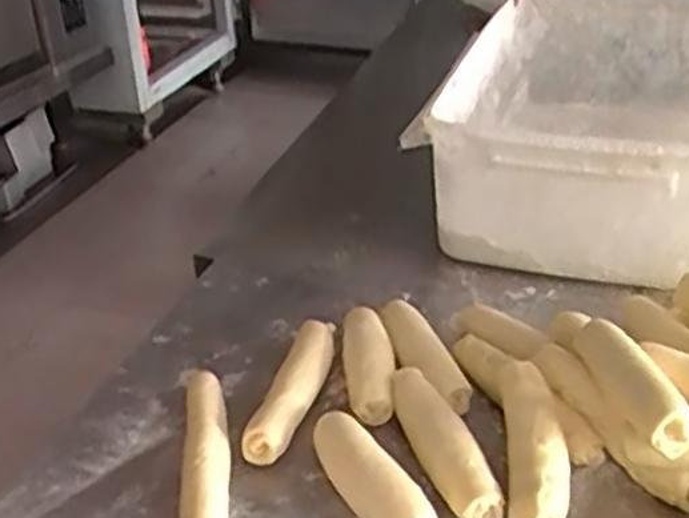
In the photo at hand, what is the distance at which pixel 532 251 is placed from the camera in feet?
2.139

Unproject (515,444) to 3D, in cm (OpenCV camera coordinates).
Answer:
(8.9, 9.6, 46.7)

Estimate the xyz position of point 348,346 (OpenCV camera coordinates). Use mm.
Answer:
(2, 54, 553)

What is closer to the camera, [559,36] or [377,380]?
[377,380]

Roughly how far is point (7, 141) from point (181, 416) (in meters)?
2.188

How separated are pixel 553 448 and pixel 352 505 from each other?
0.107 metres

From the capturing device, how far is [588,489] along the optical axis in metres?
0.473

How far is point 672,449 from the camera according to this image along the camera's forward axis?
423 millimetres

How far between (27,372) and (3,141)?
0.657m

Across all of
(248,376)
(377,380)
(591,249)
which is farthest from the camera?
(591,249)

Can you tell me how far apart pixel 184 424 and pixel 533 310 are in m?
0.259

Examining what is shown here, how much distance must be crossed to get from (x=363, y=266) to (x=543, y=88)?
0.383m

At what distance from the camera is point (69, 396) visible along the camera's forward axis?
2.353m

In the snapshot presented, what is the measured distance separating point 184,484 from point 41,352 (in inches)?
81.53

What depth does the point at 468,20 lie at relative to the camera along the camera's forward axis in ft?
4.048

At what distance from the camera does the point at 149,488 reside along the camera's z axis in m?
0.484

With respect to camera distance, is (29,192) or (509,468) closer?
(509,468)

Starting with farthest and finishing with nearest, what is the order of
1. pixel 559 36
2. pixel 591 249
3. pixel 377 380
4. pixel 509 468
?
pixel 559 36 → pixel 591 249 → pixel 377 380 → pixel 509 468

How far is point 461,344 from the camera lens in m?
0.563

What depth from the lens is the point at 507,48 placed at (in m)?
0.903

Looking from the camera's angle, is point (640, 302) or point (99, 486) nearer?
point (99, 486)

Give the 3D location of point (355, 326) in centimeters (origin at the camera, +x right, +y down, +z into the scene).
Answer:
(0.7, 4.3, 57.4)

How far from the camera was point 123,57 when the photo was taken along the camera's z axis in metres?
2.739
